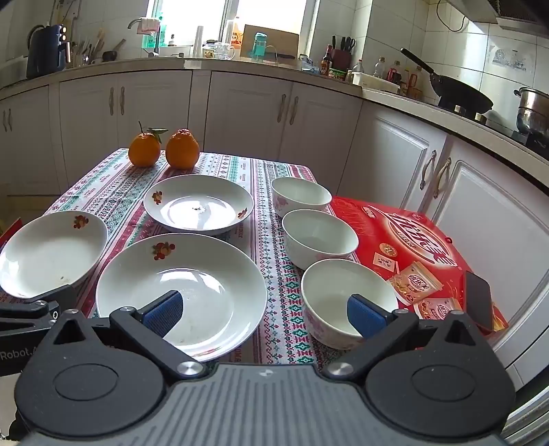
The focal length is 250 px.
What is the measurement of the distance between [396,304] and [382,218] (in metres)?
0.358

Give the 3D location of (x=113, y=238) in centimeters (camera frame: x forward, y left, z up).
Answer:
(33.4, 22.8, -0.4)

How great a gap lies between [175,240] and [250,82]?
99.9 cm

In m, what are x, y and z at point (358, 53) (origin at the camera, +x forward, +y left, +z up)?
(1.185, -0.565, 1.107)

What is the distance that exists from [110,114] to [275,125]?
0.834 metres

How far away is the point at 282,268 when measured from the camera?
34.8 centimetres

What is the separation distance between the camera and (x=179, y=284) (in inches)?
11.33

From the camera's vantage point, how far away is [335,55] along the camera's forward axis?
4.186ft

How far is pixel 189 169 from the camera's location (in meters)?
0.566

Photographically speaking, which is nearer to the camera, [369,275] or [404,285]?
[369,275]

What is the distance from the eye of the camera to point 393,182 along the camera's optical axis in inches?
35.57

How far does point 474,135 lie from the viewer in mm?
469

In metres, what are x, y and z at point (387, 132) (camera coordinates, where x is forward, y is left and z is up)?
(0.936, -0.517, 0.438)

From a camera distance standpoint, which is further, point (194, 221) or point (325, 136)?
point (325, 136)

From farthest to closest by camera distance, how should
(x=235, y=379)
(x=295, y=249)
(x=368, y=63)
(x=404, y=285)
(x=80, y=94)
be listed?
(x=368, y=63), (x=80, y=94), (x=404, y=285), (x=295, y=249), (x=235, y=379)

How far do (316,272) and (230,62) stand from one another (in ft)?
3.434

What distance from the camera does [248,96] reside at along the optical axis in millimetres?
1061

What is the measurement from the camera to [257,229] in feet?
1.364

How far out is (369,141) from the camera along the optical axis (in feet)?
3.548

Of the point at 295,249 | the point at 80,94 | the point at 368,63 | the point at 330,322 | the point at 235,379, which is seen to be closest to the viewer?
the point at 235,379

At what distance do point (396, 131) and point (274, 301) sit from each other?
36.02 inches

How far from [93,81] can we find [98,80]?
1.40 inches

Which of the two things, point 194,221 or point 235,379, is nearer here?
point 235,379
